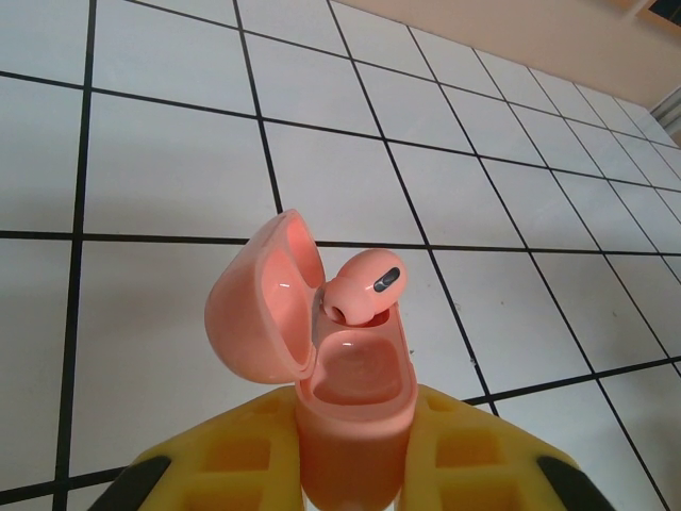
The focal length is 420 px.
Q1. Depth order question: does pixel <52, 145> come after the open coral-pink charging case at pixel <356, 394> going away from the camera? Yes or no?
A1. yes

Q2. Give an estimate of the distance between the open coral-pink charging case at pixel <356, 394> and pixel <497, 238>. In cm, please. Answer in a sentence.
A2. I get 27.3 cm.

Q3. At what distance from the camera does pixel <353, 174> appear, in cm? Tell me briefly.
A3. 28.9 cm.

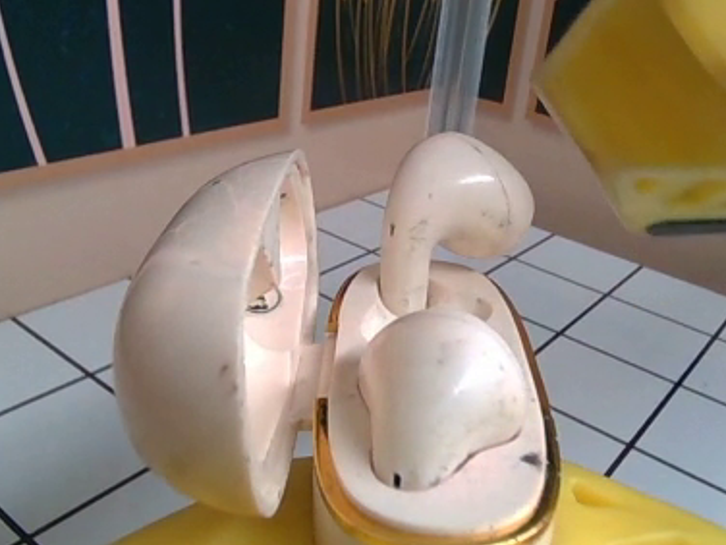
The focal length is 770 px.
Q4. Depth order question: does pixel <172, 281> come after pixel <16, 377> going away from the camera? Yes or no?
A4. no

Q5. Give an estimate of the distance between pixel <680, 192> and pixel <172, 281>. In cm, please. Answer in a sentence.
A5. I get 7.6 cm.

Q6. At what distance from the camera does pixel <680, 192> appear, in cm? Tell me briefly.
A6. 11.0 cm.

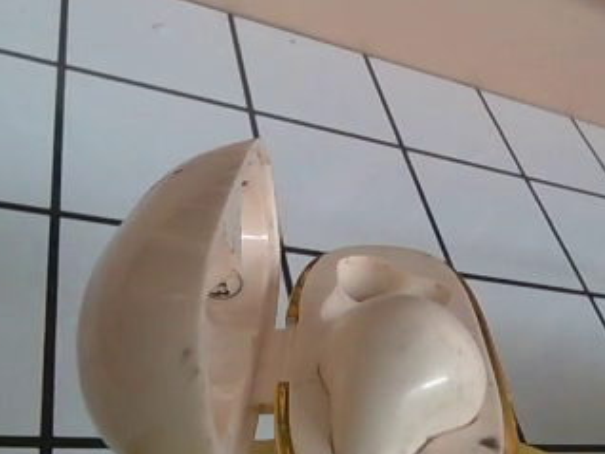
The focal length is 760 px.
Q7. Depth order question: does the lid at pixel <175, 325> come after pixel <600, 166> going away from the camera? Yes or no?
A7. no

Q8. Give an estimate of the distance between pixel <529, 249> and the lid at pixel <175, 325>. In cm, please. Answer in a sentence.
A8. I get 41.0 cm.

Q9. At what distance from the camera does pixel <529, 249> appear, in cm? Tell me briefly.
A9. 44.2 cm.

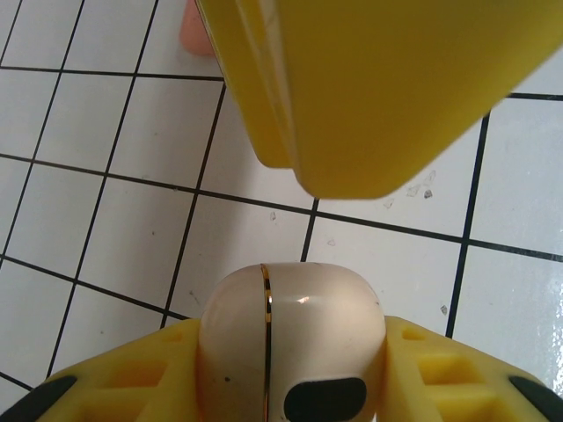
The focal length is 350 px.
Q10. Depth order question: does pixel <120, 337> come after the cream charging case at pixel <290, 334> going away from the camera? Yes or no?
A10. yes

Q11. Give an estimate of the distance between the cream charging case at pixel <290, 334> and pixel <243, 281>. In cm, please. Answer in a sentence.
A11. I get 1.5 cm.

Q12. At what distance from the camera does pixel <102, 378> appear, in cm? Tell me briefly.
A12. 6.2 cm.

